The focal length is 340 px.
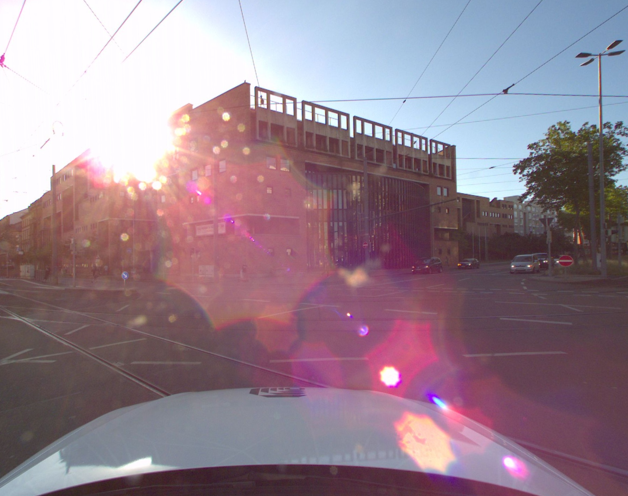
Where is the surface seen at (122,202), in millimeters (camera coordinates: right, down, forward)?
(-29360, -6968, 48777)

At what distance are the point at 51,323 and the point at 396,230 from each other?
40.5 metres

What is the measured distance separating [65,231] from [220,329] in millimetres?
70805

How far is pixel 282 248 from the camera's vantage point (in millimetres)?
37249

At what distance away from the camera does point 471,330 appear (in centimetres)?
739

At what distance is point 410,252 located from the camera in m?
46.7

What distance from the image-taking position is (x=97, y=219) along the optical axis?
164ft

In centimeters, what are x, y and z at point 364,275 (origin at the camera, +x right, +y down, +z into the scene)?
(472, 269, 3377)

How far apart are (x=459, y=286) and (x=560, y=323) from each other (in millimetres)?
10568

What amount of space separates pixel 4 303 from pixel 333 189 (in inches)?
1307

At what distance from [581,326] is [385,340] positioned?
445 centimetres

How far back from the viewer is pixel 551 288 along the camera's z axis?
16.5 metres

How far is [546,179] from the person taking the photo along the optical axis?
120 feet

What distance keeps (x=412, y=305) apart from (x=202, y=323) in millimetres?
6597

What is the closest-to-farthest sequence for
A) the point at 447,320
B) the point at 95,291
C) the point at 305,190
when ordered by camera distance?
the point at 447,320
the point at 95,291
the point at 305,190

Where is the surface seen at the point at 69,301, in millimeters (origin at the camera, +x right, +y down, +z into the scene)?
(-10427, 2261, 13179)

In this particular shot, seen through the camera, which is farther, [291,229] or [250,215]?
[291,229]

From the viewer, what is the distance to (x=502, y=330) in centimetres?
743

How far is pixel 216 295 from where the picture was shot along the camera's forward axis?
1554 cm

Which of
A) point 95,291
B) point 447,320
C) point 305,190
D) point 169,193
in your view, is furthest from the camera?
point 169,193

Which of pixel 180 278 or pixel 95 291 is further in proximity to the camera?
pixel 180 278

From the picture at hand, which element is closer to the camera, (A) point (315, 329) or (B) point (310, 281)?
(A) point (315, 329)

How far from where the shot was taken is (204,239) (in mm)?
38474
